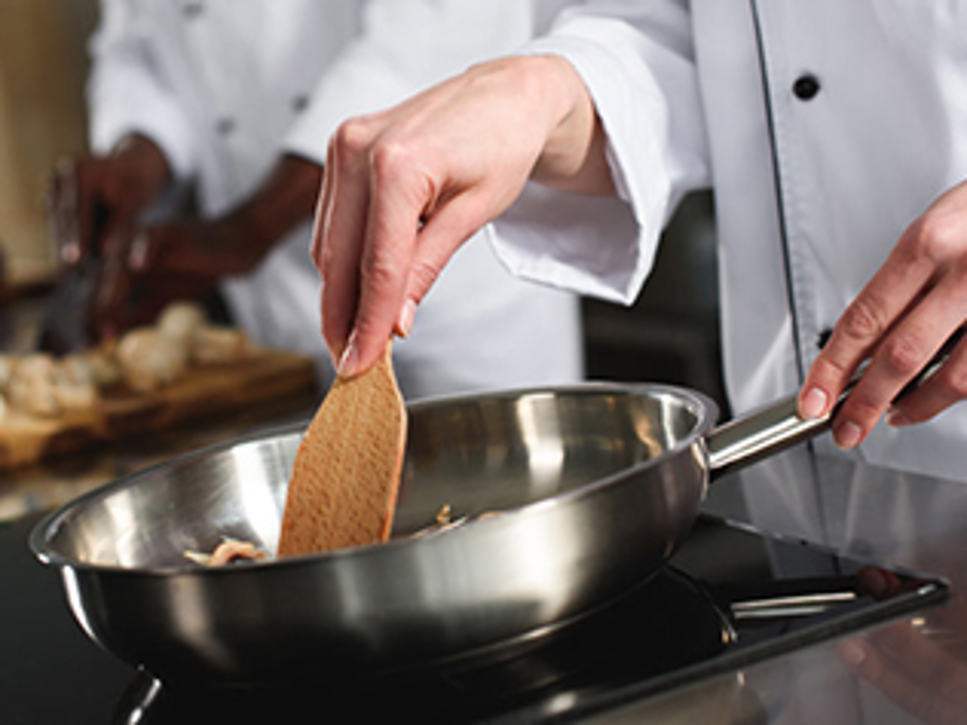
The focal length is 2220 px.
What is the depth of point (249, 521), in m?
0.930
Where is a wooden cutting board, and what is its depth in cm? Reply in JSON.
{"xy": [117, 417], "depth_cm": 145.7}
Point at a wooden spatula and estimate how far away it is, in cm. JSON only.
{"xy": [347, 466], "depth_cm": 87.5}
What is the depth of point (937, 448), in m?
1.107
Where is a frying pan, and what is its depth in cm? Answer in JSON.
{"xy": [417, 585], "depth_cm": 76.1}
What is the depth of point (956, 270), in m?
0.873
